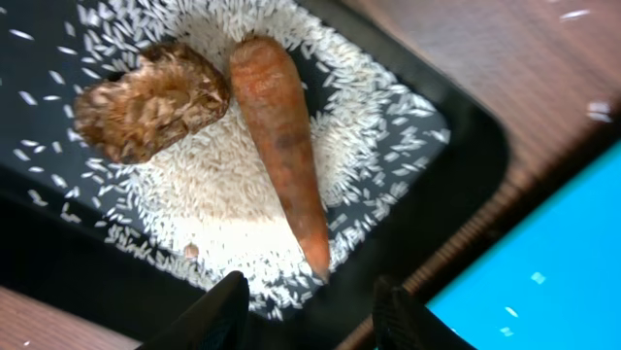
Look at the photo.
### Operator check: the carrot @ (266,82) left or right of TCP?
Hmm, left.

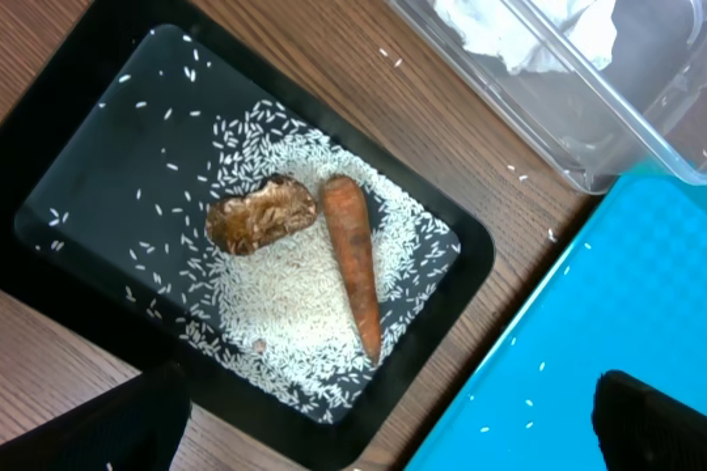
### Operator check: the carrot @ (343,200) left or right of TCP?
Hmm, left.

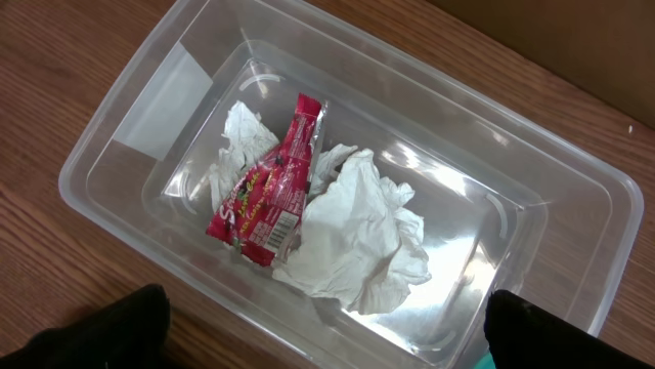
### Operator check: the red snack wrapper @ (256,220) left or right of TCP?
Hmm, left.

